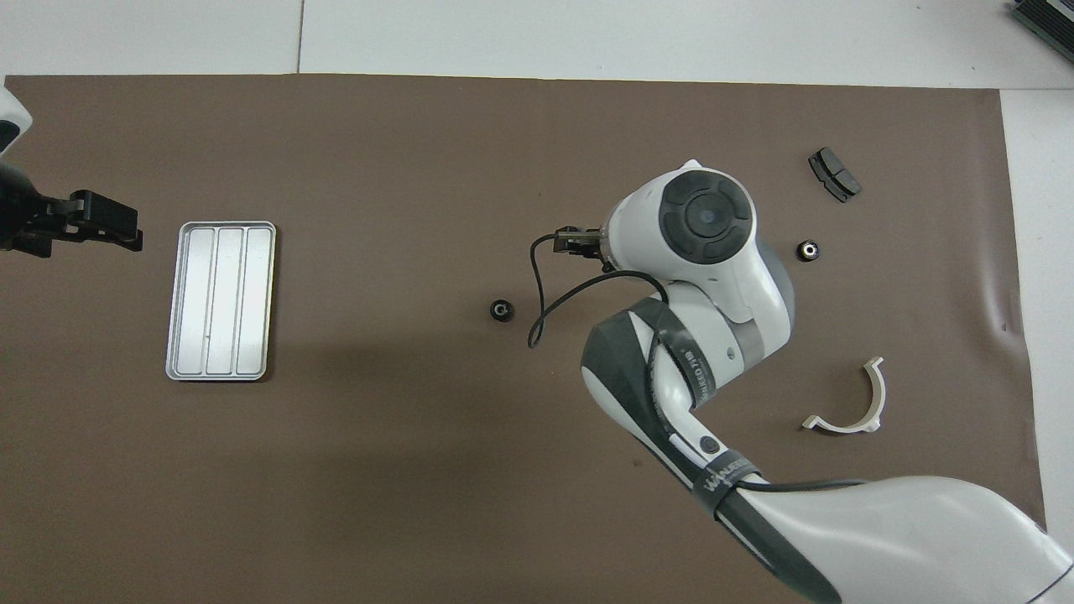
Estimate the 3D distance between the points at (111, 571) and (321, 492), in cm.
30.7
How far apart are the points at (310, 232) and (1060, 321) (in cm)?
116.7
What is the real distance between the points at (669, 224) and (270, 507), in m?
0.72
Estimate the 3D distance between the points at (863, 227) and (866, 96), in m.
0.22
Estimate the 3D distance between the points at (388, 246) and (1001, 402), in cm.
95.5
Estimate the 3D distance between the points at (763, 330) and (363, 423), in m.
0.61
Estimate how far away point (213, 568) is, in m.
0.81
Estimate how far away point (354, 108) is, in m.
0.92
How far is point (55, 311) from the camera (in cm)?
87.4
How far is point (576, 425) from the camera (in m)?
0.85
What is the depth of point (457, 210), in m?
0.90
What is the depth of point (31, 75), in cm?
93.3
